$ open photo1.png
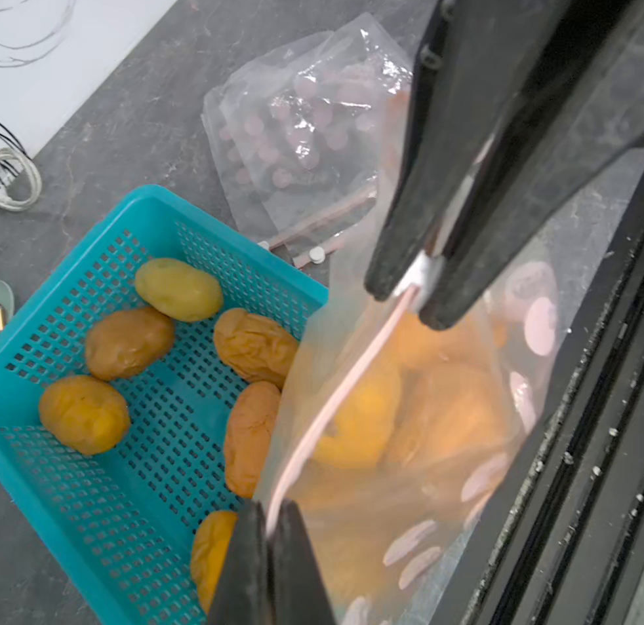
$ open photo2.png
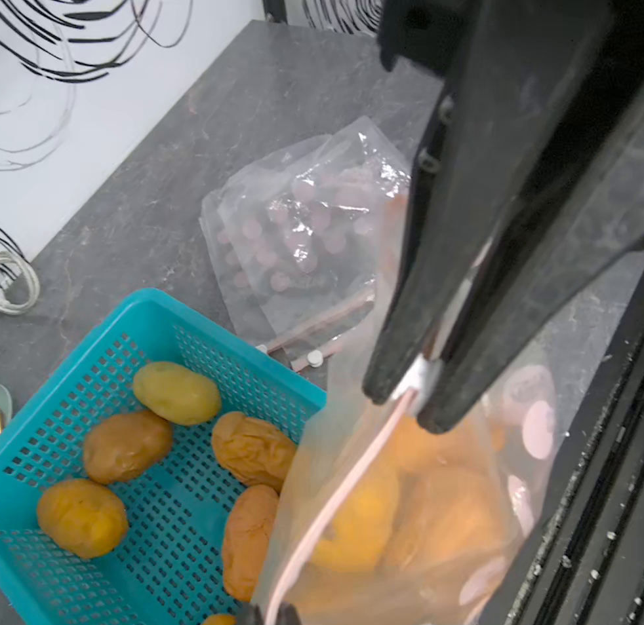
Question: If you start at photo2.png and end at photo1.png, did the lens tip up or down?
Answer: Down

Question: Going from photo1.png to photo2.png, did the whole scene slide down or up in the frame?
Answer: Down

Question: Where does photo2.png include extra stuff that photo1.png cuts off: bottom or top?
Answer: Top

